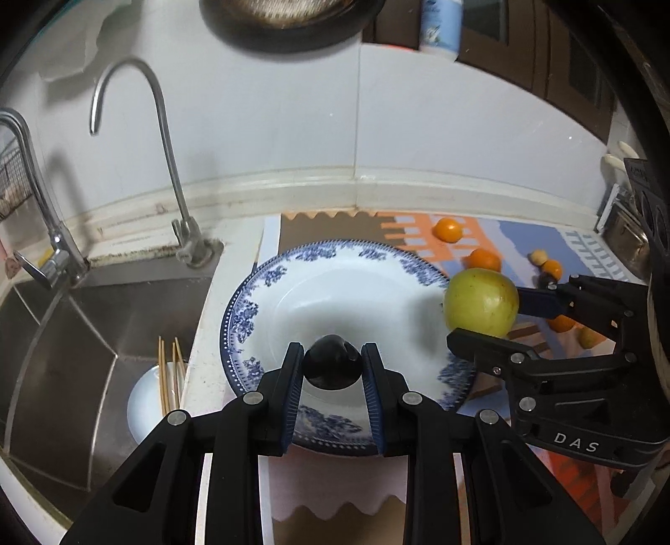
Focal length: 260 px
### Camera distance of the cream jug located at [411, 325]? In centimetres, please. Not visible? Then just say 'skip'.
skip

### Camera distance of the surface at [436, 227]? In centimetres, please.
31.1 centimeters

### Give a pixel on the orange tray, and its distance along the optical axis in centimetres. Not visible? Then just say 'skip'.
skip

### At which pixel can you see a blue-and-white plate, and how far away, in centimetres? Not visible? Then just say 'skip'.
[356, 268], 26.4 centimeters

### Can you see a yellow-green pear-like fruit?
yes

